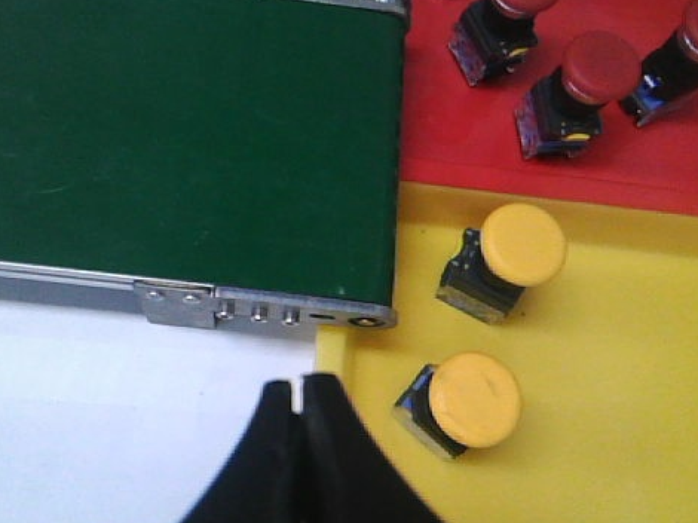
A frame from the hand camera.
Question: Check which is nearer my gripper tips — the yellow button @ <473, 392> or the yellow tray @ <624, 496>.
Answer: yellow button

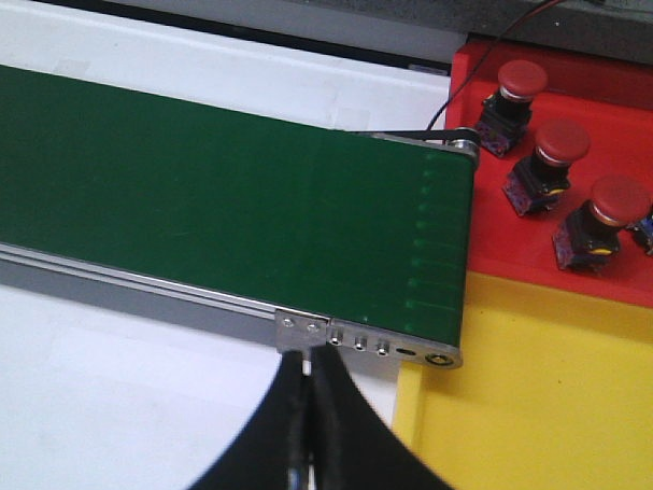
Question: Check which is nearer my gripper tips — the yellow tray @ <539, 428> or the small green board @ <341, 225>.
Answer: small green board

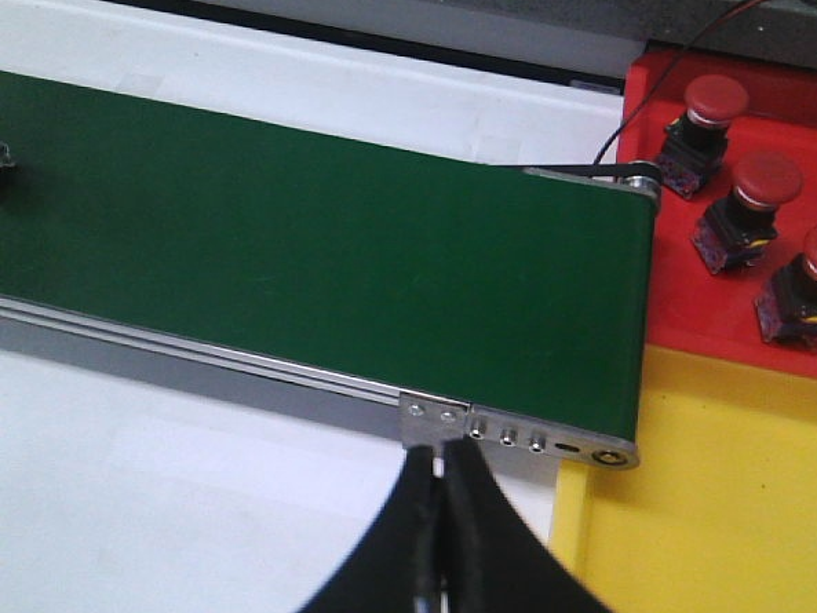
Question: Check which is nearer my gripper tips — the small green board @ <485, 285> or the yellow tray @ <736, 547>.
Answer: small green board

